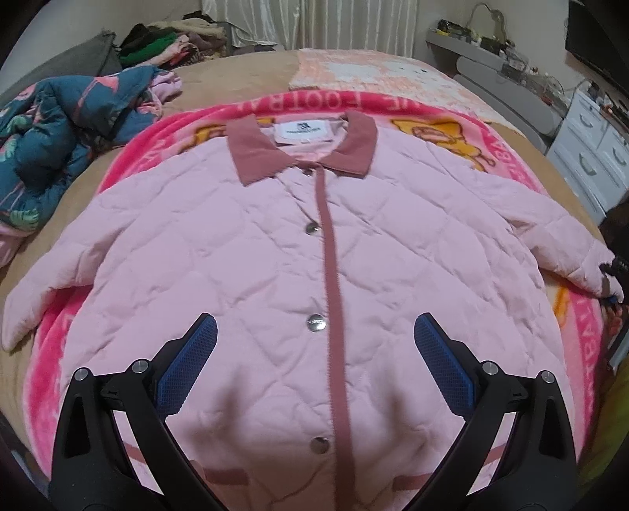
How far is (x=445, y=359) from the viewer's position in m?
0.076

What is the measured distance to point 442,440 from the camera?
0.390 feet

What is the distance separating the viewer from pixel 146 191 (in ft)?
0.909

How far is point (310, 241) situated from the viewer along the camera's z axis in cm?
23.9

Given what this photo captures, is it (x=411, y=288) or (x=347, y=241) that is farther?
(x=347, y=241)

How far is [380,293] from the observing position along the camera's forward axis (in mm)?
201

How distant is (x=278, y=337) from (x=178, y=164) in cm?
30.1

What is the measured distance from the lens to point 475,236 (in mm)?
227

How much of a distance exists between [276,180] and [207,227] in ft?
0.337

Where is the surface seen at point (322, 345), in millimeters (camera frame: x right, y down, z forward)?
(6, 73, 175)

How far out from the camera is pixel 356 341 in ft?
0.576

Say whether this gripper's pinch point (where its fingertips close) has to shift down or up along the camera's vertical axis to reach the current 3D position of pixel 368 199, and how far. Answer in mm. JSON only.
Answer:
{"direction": "up", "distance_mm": 94}

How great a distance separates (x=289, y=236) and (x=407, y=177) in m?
0.173

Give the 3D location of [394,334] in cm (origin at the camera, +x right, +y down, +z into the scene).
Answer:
(6.3, 6.6, 17.7)

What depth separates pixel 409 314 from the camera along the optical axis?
186 millimetres

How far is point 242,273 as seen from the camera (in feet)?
0.706

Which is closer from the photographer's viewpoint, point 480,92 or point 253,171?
point 253,171

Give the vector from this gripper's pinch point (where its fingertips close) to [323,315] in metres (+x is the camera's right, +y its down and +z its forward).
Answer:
(0.008, 0.018, 0.061)

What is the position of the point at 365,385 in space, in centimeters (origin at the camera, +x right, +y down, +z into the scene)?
(3.7, 9.8, 15.4)

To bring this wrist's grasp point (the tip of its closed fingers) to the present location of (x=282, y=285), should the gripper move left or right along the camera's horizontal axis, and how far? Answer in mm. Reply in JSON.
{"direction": "left", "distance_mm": 27}

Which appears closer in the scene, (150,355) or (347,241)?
(150,355)

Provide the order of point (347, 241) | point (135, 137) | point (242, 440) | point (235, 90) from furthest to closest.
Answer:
point (235, 90), point (135, 137), point (347, 241), point (242, 440)

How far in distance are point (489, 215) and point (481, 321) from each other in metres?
0.139

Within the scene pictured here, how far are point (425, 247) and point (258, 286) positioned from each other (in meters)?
0.166

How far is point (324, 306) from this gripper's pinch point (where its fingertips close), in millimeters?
67

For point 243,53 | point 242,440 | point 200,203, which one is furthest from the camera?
point 243,53

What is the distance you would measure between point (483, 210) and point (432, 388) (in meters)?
0.218
